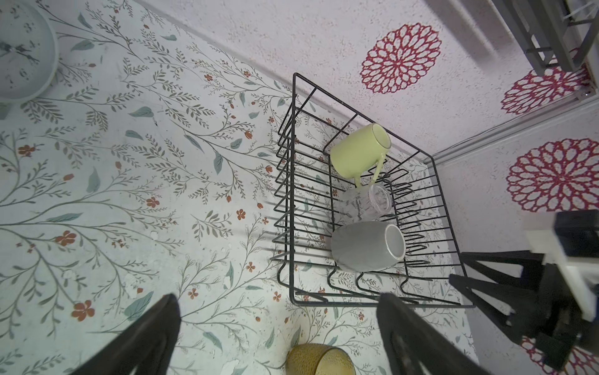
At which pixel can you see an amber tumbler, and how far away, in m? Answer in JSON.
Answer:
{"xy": [319, 360], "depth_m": 0.258}

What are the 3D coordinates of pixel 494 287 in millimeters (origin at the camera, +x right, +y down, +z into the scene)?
(260, 118, 259)

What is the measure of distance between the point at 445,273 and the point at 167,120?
2.463 ft

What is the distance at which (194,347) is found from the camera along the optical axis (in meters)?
0.256

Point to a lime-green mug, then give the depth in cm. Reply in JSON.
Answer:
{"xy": [358, 151], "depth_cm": 41.7}

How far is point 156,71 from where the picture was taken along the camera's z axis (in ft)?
1.132

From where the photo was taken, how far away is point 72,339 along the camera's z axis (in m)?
0.210

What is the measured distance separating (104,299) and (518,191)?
979mm

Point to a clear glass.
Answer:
(366,202)

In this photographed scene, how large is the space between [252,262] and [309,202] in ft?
0.503

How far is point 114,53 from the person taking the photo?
32.0 cm

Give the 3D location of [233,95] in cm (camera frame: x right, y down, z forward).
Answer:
(-10.1, -16.5, 41.2)

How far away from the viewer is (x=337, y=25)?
0.425 metres

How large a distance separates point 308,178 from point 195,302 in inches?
11.00

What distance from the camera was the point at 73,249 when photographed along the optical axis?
0.757ft

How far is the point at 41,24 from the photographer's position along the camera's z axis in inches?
10.75

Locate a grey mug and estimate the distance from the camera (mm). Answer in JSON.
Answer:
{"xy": [366, 247], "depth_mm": 342}

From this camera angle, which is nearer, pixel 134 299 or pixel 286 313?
pixel 134 299

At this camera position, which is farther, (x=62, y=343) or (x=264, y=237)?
(x=264, y=237)

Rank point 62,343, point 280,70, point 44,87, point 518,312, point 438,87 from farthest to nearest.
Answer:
point 438,87 > point 280,70 > point 44,87 > point 518,312 > point 62,343

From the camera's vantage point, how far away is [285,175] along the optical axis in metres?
0.412
